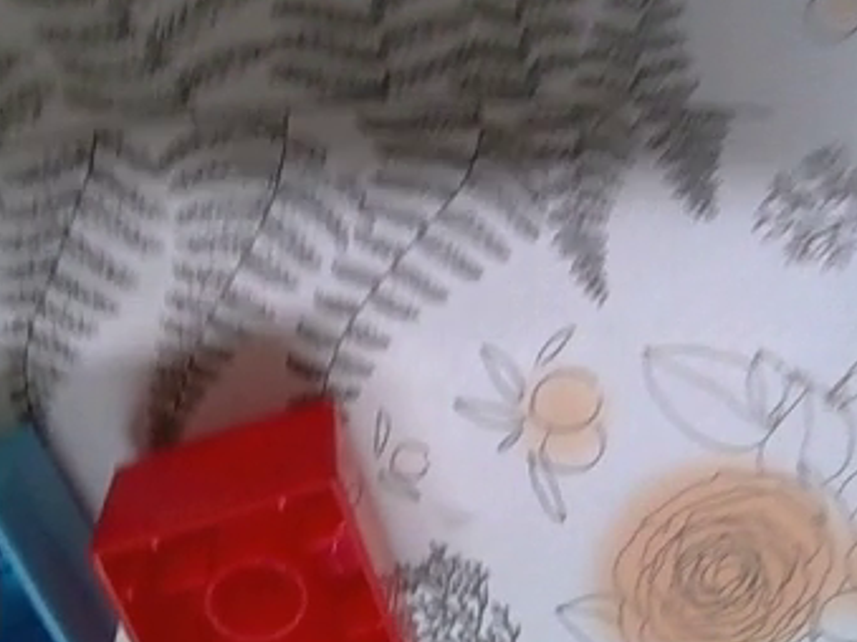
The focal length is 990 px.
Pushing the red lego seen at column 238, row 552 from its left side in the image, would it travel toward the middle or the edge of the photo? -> the middle
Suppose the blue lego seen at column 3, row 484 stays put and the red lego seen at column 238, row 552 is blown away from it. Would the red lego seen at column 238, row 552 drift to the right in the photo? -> yes
